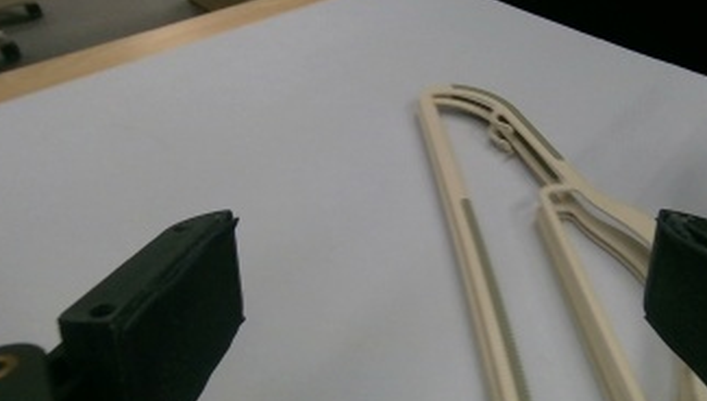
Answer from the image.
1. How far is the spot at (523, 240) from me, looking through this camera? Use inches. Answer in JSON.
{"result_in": 11.3}
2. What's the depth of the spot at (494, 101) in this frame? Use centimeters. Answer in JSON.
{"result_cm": 38.0}
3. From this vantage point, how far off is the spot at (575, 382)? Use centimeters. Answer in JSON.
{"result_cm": 22.1}
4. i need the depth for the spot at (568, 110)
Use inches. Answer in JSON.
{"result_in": 15.5}
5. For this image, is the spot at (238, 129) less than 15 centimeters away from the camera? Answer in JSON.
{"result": false}
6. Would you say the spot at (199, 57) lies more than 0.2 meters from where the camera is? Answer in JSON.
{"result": true}
